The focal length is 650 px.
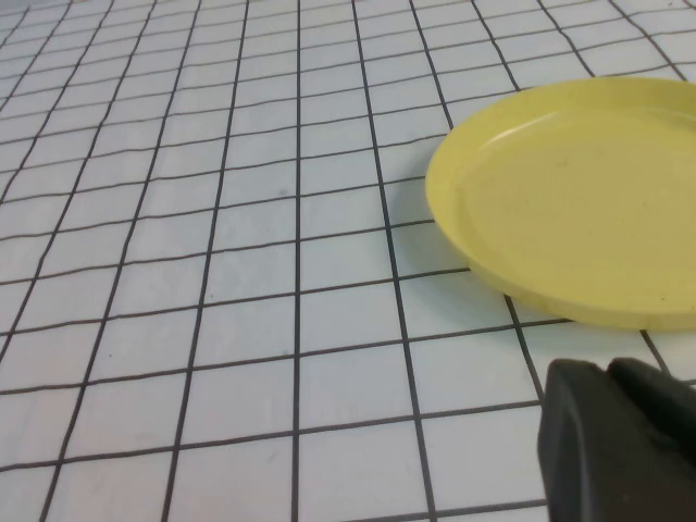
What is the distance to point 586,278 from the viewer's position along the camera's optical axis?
0.290m

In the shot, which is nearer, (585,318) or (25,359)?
(585,318)

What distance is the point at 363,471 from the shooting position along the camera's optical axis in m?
0.241

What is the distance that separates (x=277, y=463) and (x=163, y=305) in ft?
0.377

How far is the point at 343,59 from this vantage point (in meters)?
0.500

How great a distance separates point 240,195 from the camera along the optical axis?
0.388 metres

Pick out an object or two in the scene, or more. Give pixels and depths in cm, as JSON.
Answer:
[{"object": "yellow plate", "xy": [576, 201], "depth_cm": 33.0}]

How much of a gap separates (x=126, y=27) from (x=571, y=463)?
638mm

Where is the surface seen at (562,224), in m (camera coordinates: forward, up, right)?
(0.319, 0.022, 0.106)

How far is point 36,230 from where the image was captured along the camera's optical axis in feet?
1.293

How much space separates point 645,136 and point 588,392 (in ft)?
1.008

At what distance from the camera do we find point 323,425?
259 millimetres

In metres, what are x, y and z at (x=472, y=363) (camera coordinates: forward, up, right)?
(0.269, -0.038, 0.053)

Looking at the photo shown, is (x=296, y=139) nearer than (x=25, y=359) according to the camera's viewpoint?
No

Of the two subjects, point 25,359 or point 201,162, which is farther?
point 201,162

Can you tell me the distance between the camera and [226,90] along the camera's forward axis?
1.614 ft

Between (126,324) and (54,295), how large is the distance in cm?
5.4

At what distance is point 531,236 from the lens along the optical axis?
1.036 feet
